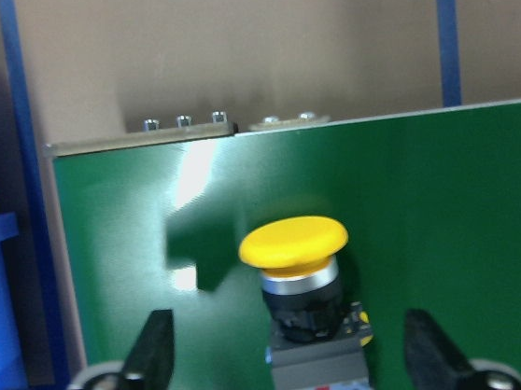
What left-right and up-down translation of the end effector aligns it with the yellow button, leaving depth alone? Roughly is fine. right 0 cm and up 3 cm
